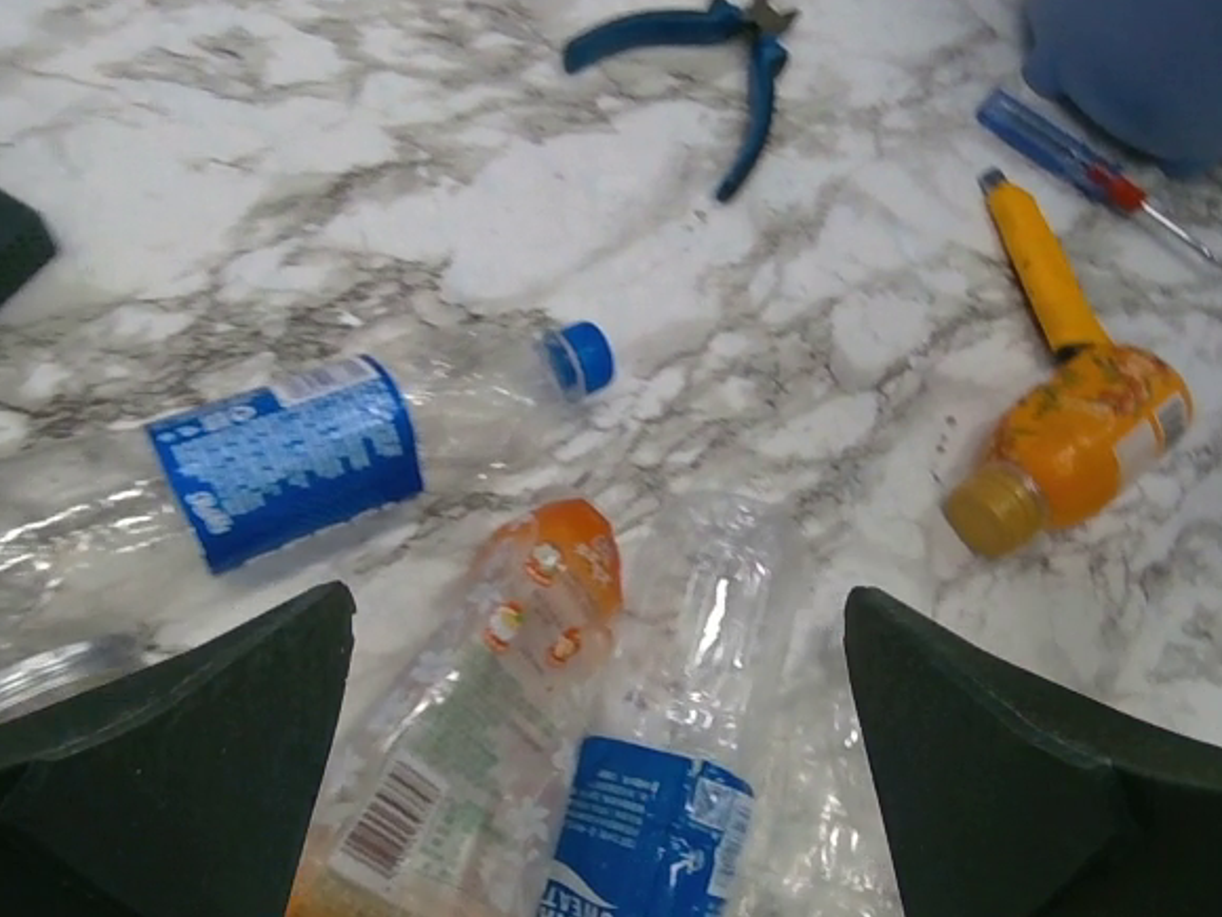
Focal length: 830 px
After swapping the blue-capped bottle near (662, 802) with the orange-tinted bottle near (1088, 428), is the orange-tinted bottle near (1088, 428) on the right or left side of the blue-capped bottle near (662, 802), as seen by the camera?
Answer: Left.
Seen from the camera, is the motion right or left when the hand shifts sideways from where the orange-tinted bottle near (1088, 428) is to where the blue-capped bottle near (662, 802) is?
Answer: Left.
Which of the blue-capped bottle near (662, 802) or the orange-tinted bottle near (1088, 428) sits with a smaller gap to the image's upper border?
Answer: The orange-tinted bottle.
